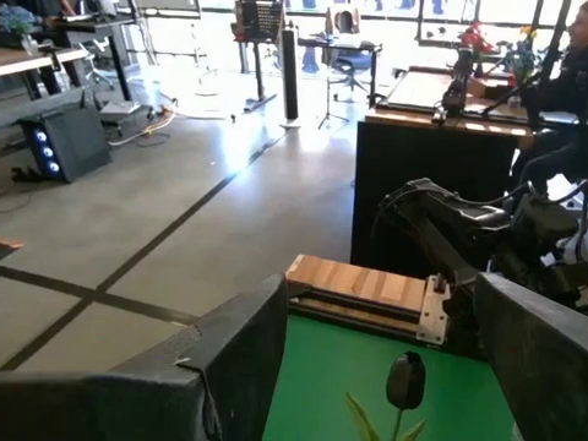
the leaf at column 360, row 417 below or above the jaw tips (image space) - Below.
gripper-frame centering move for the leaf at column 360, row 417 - Right by 4 mm, down by 232 mm.
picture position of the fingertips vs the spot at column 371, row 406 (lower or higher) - Higher.
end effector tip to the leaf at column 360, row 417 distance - 295 mm.
